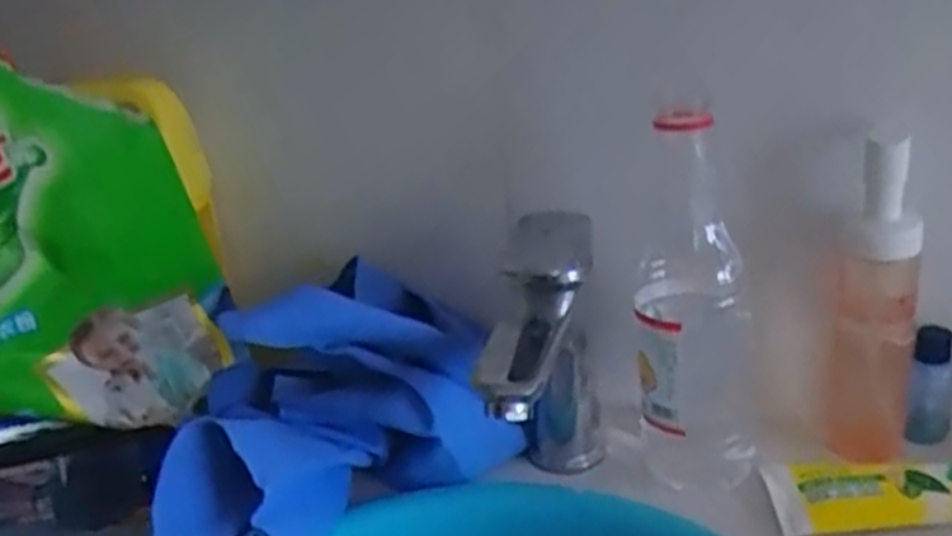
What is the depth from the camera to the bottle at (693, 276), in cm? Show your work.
Opposite edges: (681, 109), (698, 485)
Physical size parallel to the image plane ~ 21.2 cm
Apparent size = sqrt((698 - 681)**2 + (485 - 109)**2) = 376 px
Focal length ~ 950 px
Distance = focal length * physical size / apparent size = 950 * 21.2 / 376 = 53.6 cm
